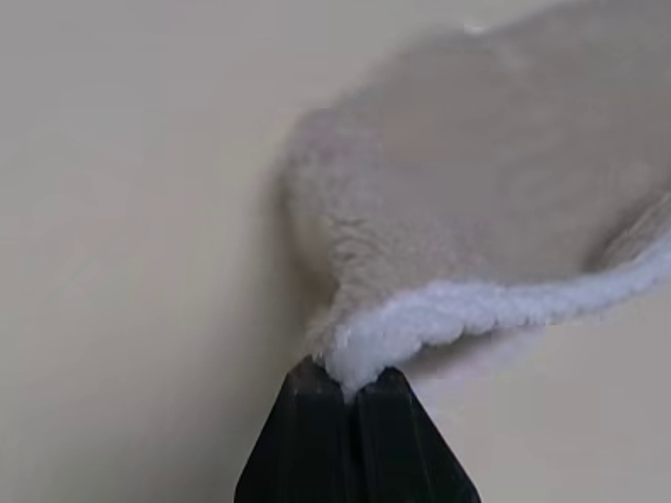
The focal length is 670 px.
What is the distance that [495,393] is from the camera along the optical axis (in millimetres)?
251

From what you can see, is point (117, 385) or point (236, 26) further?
point (236, 26)

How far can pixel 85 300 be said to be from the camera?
0.841 feet

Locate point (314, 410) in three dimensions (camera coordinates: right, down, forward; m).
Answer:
(-0.003, 0.023, 0.095)

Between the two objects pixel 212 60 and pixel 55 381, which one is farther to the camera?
pixel 212 60

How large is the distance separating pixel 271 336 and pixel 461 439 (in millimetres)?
79

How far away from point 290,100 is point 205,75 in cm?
4.3

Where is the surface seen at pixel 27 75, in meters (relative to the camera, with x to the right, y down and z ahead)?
(-0.147, -0.084, 0.314)

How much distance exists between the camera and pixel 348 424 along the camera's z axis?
0.10 meters

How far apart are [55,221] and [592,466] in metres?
0.23

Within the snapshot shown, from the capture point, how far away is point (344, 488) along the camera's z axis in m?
0.08

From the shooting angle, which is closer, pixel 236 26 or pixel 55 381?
pixel 55 381

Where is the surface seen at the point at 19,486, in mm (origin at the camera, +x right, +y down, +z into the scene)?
(-110, 82, 217)

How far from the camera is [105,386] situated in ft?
0.79

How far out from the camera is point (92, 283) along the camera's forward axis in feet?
0.85

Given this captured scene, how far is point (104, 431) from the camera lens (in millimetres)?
231

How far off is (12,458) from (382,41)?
0.25m

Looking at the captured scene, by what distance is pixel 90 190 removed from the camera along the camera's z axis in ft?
0.93

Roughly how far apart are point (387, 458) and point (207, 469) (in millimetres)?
159

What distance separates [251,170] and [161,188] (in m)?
0.04

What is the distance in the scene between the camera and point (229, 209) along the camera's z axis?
284mm
